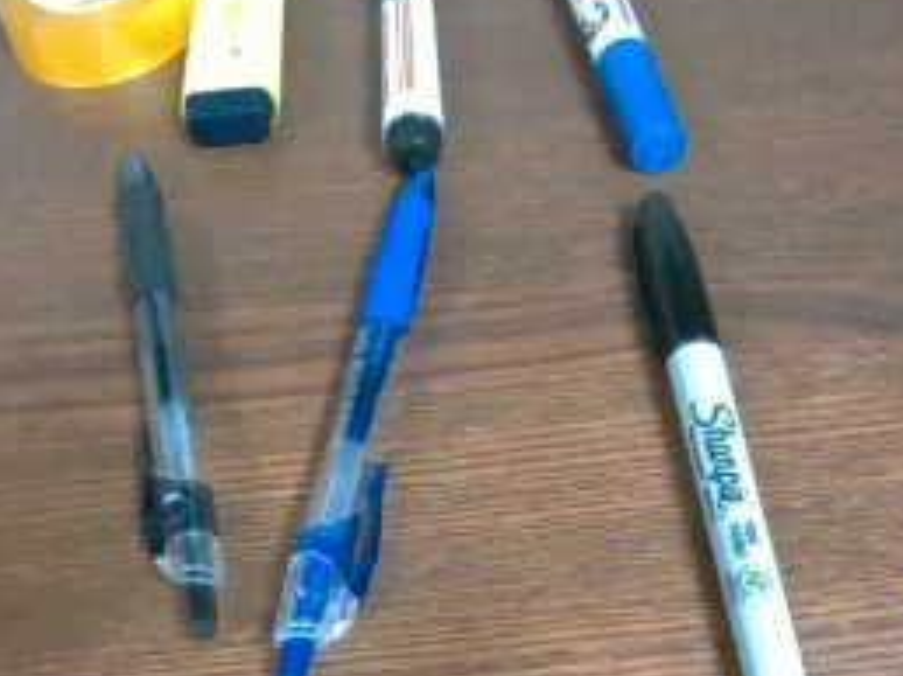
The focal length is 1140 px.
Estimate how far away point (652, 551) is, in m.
0.230
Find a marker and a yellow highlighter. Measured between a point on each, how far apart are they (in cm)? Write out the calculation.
Marker: pixel (677, 302), depth ≈ 25.3 cm
Yellow highlighter: pixel (232, 68), depth ≈ 30.4 cm
Offset in the image plane ≈ 13.1 cm
Depth offset = 30.4 - 25.3 = 5.1 cm
Straight-line distance = sqrt(offset in the image plane^2 + depth offset^2) = sqrt(13.1^2 + 5.1^2) = 14.1 cm
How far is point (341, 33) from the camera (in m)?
0.334
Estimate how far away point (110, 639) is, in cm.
22.2
